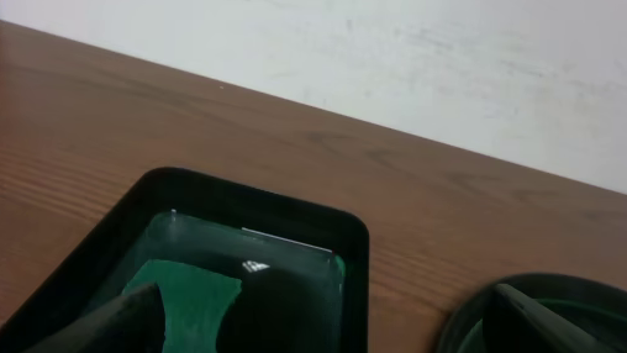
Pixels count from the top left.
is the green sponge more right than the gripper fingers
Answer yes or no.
no

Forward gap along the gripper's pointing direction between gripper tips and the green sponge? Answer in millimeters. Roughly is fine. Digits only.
137

